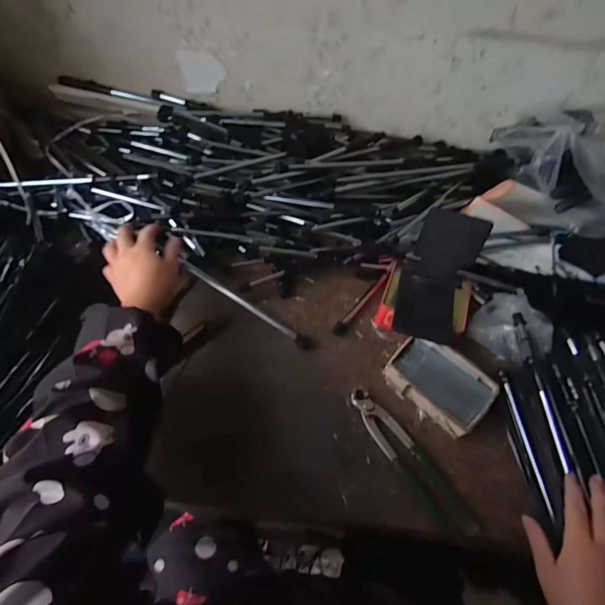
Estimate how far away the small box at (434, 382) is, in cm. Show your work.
Edge pixels: (397, 349), (483, 417)
Real size across the line of sight ≈ 14.7 cm
Apparent size = √((483 - 397)² + (417 - 349)²) = 110 px
Focal length ≈ 380 px
Depth = focal length × real size / apparent size = 380 × 14.7 / 110 = 50.8 cm
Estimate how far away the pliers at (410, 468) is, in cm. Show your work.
Edge pixels: (356, 389), (469, 536)
Real size across the line of sight ≈ 22.6 cm
Apparent size = √((469 - 356)² + (536 - 389)²) = 185 px
Depth = focal length × real size / apparent size = 380 × 22.6 / 185 = 46.4 cm
